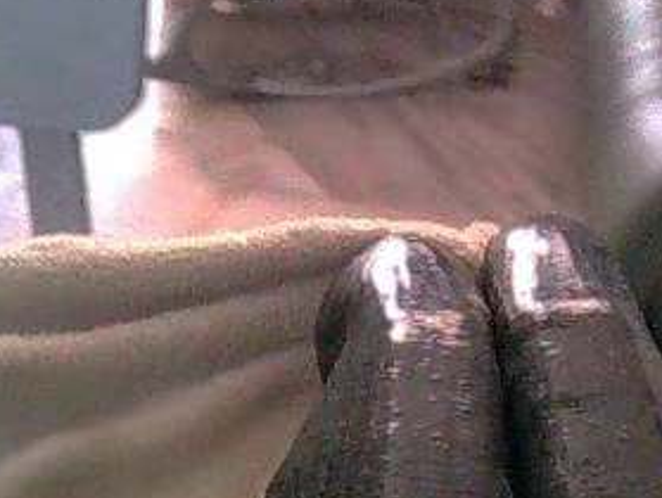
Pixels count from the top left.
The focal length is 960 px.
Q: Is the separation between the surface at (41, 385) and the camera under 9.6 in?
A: yes
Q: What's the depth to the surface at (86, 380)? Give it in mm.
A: around 107 mm
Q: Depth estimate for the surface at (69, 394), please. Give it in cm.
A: around 10.7 cm
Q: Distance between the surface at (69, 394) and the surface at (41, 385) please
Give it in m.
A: around 0.003 m
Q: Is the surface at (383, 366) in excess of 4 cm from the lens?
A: yes
